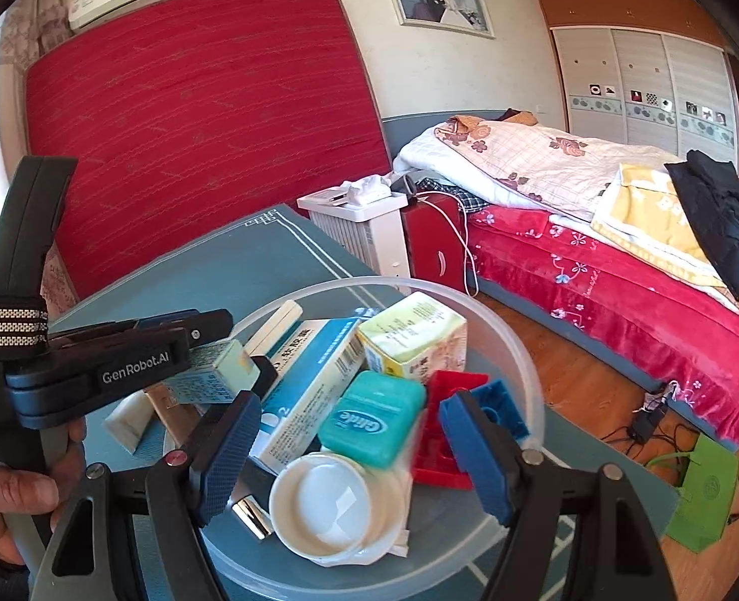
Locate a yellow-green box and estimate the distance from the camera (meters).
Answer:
(409, 332), 0.173 meters

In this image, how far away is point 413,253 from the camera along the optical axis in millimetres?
1115

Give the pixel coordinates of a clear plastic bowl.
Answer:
(520, 345)

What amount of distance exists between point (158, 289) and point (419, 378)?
0.468 m

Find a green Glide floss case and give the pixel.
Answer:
[372, 418]

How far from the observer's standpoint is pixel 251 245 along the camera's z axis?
48.8cm

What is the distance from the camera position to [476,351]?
20.0 cm

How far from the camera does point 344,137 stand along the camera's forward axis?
141.4cm

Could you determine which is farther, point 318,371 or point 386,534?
point 318,371

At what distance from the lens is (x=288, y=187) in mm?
1337

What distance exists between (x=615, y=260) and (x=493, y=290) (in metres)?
0.608

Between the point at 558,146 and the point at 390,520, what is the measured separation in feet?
5.272

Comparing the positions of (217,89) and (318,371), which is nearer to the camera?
(318,371)

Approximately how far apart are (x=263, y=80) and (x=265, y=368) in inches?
58.14

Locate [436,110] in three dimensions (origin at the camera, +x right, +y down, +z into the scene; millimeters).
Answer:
(497, -1369, 1880)

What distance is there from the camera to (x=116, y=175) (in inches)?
34.57

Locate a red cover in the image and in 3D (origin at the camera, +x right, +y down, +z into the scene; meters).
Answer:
(610,282), at (0.840, -0.072, 0.827)

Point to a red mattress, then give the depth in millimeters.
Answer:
(199,120), 1015 millimeters

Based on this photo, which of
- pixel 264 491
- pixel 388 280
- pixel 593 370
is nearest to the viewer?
pixel 264 491

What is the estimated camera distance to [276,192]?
1.313 metres

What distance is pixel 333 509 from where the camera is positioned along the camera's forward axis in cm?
11.3

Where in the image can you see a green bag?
(706, 493)

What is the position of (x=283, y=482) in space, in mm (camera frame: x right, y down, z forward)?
(-40, 85, 123)
